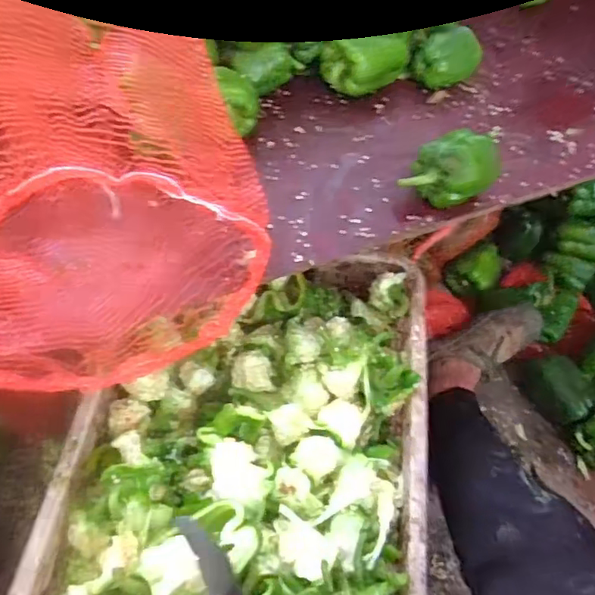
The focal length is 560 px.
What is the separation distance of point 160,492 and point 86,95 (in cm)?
43.0

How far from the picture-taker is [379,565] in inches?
20.03

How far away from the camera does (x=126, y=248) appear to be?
1.909 feet

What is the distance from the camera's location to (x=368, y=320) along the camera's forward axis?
0.706 m

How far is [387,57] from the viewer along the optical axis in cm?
71.3

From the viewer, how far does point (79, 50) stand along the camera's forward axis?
0.627m

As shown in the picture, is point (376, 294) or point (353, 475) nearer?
point (353, 475)

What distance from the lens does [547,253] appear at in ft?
3.330

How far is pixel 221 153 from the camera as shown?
63.0cm

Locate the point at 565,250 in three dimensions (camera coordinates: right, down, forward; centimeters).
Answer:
(48.2, -8.5, 99.9)

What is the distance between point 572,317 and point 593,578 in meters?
0.611

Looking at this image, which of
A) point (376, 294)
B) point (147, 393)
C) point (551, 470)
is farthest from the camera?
point (551, 470)

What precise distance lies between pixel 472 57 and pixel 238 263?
0.443 metres

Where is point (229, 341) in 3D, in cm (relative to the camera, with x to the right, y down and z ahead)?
(-7.8, 5.1, 63.9)

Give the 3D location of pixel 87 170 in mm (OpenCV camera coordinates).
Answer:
(-229, -138, 605)

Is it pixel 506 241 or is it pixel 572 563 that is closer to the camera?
pixel 572 563

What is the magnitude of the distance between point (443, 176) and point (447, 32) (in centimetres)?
27.6

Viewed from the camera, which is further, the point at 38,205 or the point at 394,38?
the point at 394,38

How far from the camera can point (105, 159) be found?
0.617 metres

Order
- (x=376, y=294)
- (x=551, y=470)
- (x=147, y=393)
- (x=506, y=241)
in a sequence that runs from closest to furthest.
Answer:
(x=147, y=393)
(x=376, y=294)
(x=551, y=470)
(x=506, y=241)

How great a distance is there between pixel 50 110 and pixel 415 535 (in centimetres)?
57.4

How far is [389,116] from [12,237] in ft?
1.598

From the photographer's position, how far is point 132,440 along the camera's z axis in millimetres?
567
